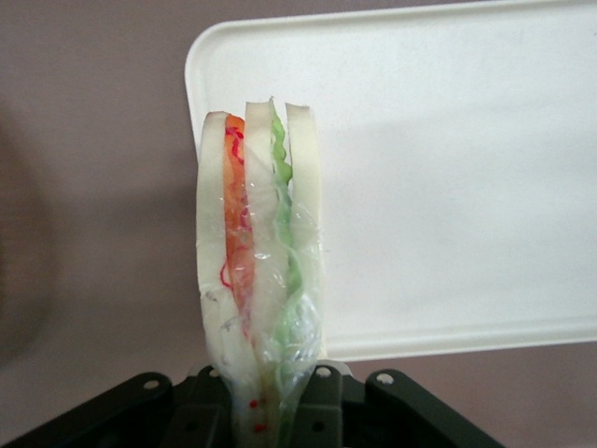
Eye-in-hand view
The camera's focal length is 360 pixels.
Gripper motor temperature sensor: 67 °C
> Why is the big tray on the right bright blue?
The tray on the right isn't blue; it's white.
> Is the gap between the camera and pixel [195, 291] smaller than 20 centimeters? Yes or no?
no
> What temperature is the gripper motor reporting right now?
67 °C
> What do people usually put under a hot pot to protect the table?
A trivet
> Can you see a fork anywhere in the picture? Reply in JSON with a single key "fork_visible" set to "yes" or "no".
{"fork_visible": "no"}
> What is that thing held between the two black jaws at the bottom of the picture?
It looks like a sandwich with red and green fillings, wrapped in clear plastic.
